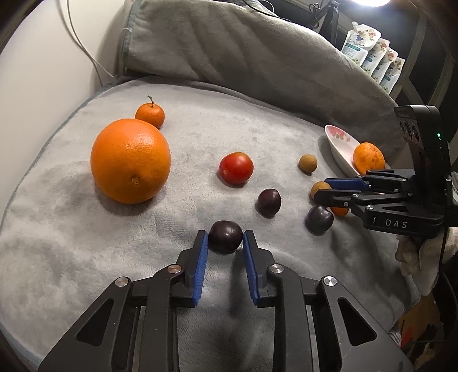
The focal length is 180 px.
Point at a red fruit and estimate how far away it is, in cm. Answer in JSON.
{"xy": [236, 166], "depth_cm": 15.8}
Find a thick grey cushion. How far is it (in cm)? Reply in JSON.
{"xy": [221, 335], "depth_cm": 8.3}
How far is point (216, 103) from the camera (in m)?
0.273
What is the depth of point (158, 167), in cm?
10.9
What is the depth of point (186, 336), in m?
0.077
